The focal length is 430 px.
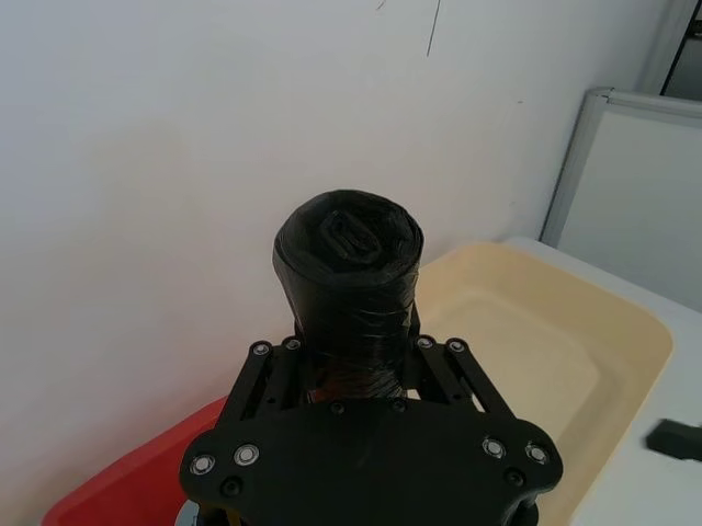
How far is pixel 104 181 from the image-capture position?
0.268 m

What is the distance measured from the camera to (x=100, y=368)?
12.55 inches

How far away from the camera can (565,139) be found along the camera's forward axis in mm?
727

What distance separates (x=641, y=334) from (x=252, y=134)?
454mm

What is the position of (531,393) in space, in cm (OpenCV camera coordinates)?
(20.0, 14.3, 47.3)

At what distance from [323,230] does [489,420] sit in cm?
7.3

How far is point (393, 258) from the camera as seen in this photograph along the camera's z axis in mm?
127

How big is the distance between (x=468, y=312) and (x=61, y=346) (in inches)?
17.73

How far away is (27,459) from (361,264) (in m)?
0.328

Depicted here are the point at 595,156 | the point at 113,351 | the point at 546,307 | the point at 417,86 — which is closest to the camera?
the point at 113,351

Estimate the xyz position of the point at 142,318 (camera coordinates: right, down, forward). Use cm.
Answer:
(-15.8, 4.1, 32.6)

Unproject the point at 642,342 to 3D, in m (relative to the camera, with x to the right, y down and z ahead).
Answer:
(0.320, 0.085, 0.469)

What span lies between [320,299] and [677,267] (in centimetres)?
79.7

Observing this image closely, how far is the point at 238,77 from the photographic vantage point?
29.6 centimetres

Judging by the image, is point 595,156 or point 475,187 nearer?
point 475,187

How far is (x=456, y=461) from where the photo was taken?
10.7cm

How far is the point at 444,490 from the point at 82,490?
303 millimetres

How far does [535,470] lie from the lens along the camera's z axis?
103 millimetres

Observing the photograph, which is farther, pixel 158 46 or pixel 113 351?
pixel 113 351

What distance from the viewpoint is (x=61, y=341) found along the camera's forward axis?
29.1 cm

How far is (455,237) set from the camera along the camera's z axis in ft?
1.975

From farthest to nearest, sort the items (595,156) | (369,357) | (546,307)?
(595,156) → (546,307) → (369,357)

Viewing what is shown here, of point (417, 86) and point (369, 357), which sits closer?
point (369, 357)
